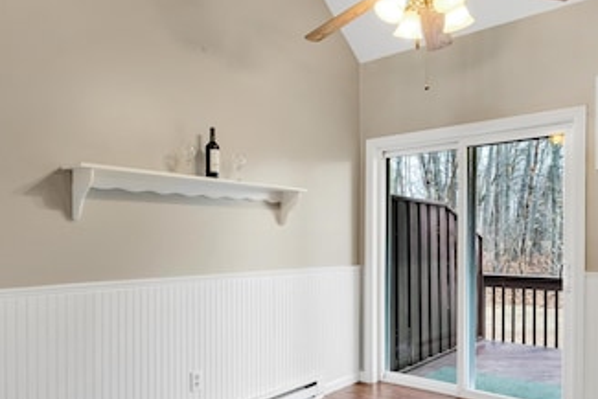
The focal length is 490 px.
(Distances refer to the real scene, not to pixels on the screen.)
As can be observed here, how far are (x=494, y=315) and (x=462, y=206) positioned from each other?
90 centimetres

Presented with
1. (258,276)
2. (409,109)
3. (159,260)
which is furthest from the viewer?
(409,109)

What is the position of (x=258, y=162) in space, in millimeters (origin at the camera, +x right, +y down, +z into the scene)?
(-278, -239, 3447)

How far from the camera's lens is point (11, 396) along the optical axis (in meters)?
2.16

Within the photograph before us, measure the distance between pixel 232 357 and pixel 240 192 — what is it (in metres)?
1.08

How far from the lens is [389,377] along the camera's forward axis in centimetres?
421

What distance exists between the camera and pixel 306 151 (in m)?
3.86

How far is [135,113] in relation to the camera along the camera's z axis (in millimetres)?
2755

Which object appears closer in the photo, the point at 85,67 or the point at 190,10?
the point at 85,67

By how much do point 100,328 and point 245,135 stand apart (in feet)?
5.09

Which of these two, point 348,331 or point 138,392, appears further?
point 348,331

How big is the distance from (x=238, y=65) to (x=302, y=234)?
1.30m

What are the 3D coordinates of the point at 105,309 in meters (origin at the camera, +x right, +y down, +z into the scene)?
(-1.00, 0.58, 2.52)

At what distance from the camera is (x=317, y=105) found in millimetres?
4004

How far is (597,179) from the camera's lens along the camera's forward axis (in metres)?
3.19

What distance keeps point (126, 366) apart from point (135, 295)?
384 mm

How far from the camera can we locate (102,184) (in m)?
2.54

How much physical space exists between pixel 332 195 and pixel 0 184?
2.47 m

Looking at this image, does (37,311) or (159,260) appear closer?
(37,311)

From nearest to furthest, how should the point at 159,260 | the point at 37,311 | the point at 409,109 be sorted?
the point at 37,311 → the point at 159,260 → the point at 409,109

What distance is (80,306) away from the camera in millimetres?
2424

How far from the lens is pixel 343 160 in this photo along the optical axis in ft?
14.0

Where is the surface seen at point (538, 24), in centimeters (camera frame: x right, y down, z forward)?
(165, -119, 349)
